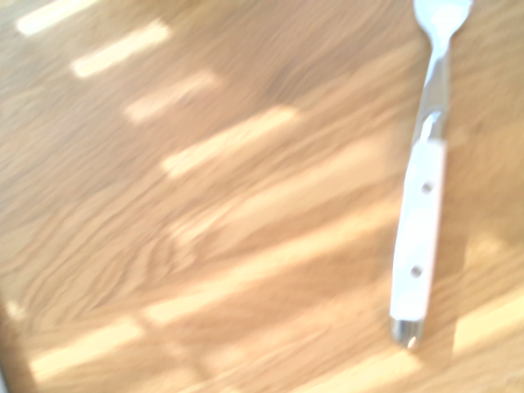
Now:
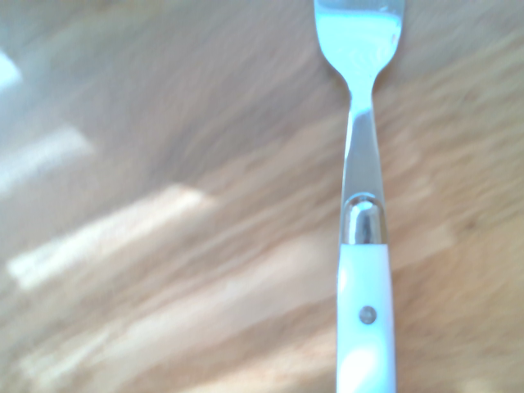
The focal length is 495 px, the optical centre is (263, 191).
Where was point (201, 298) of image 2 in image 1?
[293, 182]
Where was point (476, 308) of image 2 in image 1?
[484, 183]
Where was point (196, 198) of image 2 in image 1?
[290, 114]
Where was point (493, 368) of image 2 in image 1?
[496, 225]
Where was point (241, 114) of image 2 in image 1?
[321, 57]
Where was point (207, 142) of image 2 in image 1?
[298, 77]
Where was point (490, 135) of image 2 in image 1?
[491, 67]
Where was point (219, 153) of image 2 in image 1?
[305, 84]
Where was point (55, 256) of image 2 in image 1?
[194, 156]
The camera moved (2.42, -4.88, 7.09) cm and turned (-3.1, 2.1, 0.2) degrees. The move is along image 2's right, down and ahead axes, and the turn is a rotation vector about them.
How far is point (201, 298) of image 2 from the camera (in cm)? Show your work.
Match in image 1: (293, 182)
Lens distortion: small
With the camera's turn undone = (293, 182) rotated by (3.1, -2.1, -0.2) degrees = (275, 155)
Disparity in y = 155 − 298 = -143 px
Pixels from centre = 155 − 191 = -36 px
Depth = (focal length × move down − pixels from centre × move ahead) / disparity = (495 × (-4.88) − (-36) × 7.09) / (-143) = (-2415.6 − (-255.24)) / (-143) = -2160.36 / (-143) = 15.1 cm
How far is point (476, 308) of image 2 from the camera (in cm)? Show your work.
Match in image 1: (484, 183)
Lens distortion: small
With the camera's turn undone = (484, 183) rotated by (3.1, -2.1, -0.2) degrees = (463, 156)
Disparity in y = 156 − 308 = -152 px
Pixels from centre = 156 − 191 = -35 px
Depth = (focal length × move down − pixels from centre × move ahead) / disparity = (495 × (-4.88) − (-35) × 7.09) / (-152) = (-2415.6 − (-248.15)) / (-152) = -2167.45 / (-152) = 14.3 cm
